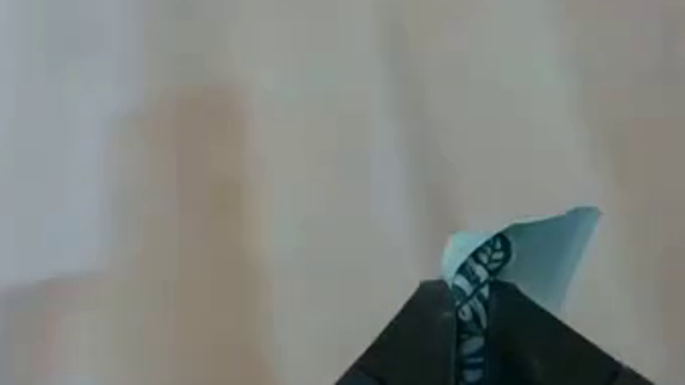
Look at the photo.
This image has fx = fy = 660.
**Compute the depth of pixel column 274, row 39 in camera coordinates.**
It's about 19.2 cm away.

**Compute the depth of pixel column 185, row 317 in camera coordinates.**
It's about 16.8 cm away.

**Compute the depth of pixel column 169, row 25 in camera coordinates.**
It's about 20.4 cm away.

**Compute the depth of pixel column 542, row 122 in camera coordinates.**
It's about 16.1 cm away.

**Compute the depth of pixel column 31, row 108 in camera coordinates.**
It's about 20.5 cm away.

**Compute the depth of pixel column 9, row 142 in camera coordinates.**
It's about 20.3 cm away.

